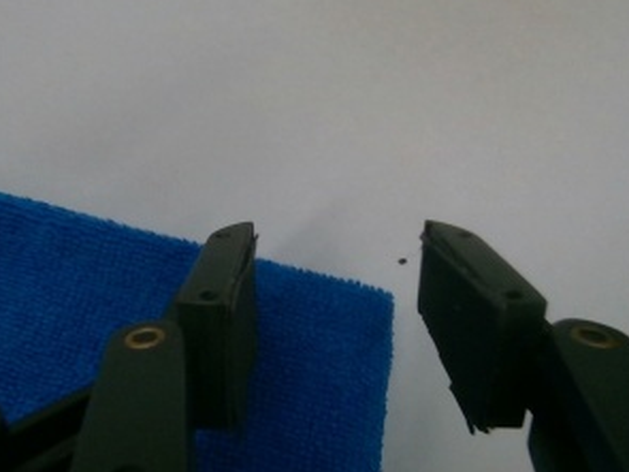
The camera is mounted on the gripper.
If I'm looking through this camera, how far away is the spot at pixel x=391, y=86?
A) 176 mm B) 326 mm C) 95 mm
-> A
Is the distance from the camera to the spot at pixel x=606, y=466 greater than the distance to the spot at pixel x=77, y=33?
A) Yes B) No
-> B
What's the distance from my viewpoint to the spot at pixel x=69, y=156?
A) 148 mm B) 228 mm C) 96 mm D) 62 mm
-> A
